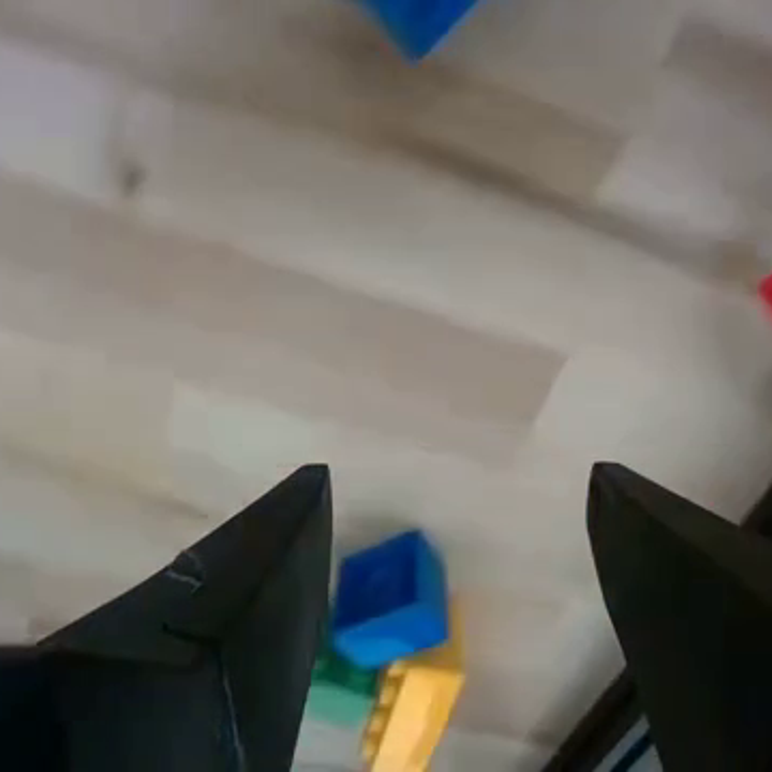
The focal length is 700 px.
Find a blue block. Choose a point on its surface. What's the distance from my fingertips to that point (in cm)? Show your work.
Where the fingertips would meet: at (479, 503), depth ≈ 10.9 cm
Blue block: at (393, 582), depth ≈ 22.1 cm
Ahead = object depth − fingertip depth = 22.1 − 10.9 = 11.2 cm
Right of the fingertips ≈ -1.6 cm
Down from the fingertips ≈ 4.4 cm
Distance = √(ahead² + right² + down²) = √(11.2² + (-1.6)² + 4.4²) = 12.1 cm
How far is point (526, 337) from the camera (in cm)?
19.4
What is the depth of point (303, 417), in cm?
20.9
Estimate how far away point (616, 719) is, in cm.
27.3
